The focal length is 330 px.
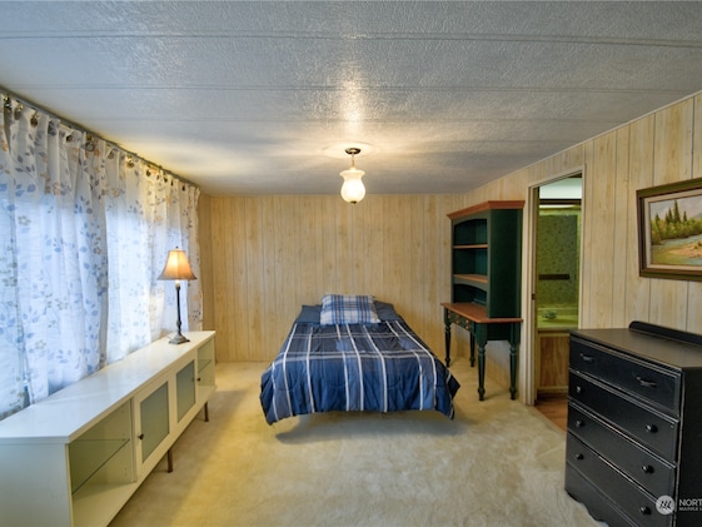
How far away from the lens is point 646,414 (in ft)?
4.79

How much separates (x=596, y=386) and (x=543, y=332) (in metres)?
1.65

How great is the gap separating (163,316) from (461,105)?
2881mm

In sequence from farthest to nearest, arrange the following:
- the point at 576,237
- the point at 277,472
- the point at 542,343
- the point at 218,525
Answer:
the point at 576,237 > the point at 542,343 > the point at 277,472 > the point at 218,525

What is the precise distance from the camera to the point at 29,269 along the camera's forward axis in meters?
1.57

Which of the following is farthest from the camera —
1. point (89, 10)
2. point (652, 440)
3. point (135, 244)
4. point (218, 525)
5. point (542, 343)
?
point (542, 343)

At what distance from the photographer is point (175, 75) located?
1.39m

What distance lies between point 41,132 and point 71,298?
0.89 meters

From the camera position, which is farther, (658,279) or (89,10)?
(658,279)

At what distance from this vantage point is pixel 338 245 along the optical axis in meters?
4.35

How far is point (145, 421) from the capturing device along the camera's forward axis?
74.1 inches

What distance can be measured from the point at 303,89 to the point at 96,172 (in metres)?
1.55

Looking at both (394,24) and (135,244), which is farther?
(135,244)

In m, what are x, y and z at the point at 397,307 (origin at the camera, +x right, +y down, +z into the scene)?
(0.63, 0.59, 4.42)

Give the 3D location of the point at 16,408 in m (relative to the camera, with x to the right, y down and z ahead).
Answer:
(-1.59, 0.69, 1.54)

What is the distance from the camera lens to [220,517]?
5.75 feet

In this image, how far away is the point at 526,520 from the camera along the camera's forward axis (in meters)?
1.75

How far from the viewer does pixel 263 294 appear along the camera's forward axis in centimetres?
434

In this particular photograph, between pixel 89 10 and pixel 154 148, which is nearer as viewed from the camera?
pixel 89 10

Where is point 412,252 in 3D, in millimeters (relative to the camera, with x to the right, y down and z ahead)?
(829, -154, 4419)

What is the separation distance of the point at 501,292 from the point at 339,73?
8.52 ft

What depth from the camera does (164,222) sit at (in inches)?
115

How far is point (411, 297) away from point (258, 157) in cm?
275
